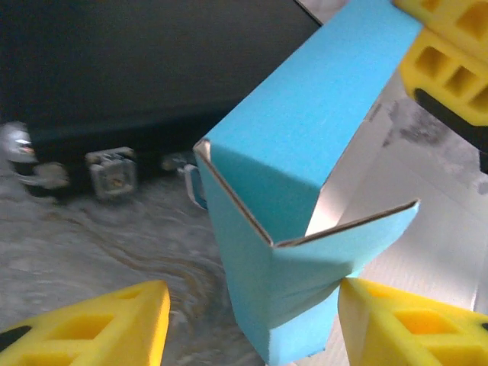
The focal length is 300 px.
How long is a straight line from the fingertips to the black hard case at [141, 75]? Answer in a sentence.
The black hard case at [141, 75] sits 17.2 cm from the gripper's fingertips.
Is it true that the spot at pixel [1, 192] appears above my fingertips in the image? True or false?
True.
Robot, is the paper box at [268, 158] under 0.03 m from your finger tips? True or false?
False
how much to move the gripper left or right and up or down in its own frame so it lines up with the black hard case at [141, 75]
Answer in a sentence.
The sideways and vertical offset from the gripper's axis to the black hard case at [141, 75] is 7.6 cm to the left and 5.0 cm up.
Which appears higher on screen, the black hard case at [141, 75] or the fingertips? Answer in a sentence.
The black hard case at [141, 75] is higher in the picture.
